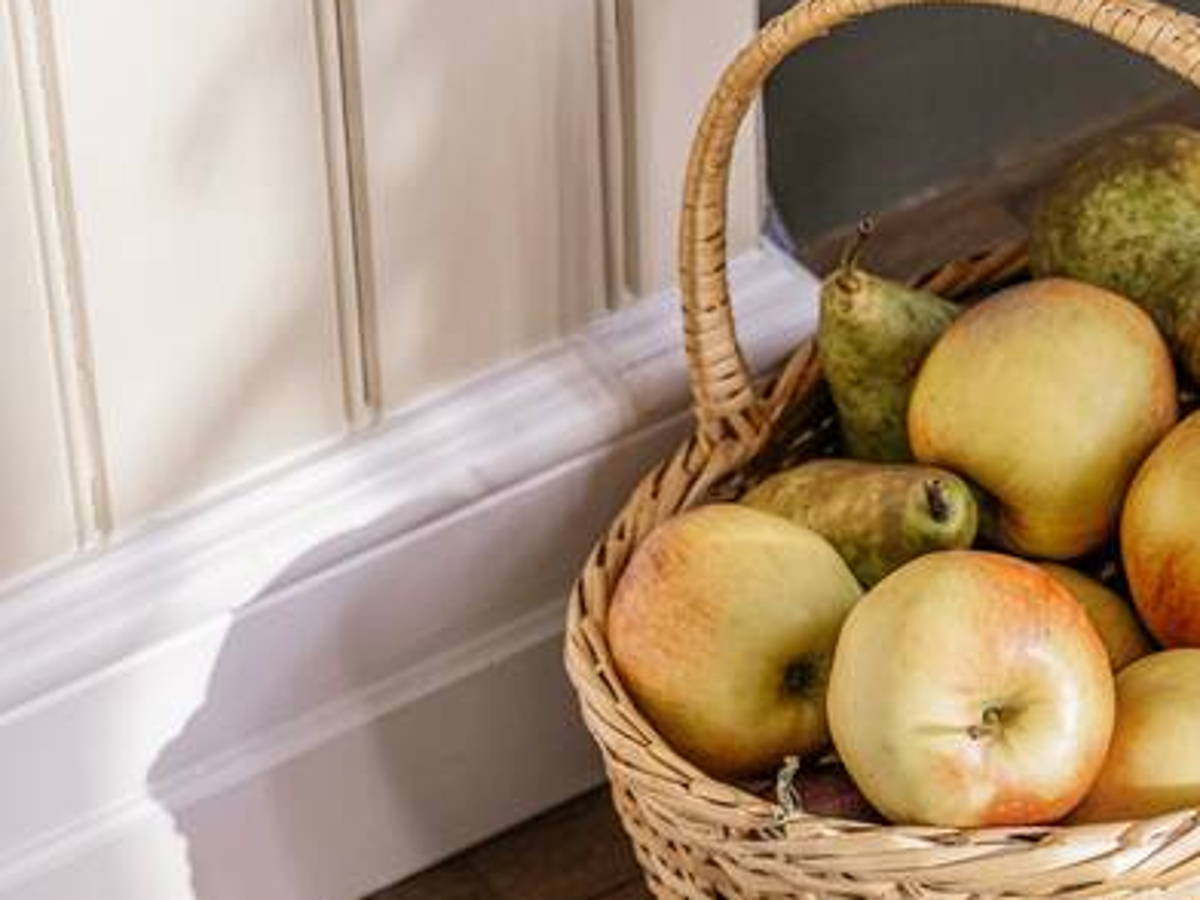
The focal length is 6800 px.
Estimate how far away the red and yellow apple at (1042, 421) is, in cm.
183.0
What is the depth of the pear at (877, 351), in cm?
186.0
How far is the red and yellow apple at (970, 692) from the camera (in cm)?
176.5
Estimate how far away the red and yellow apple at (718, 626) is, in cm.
180.7
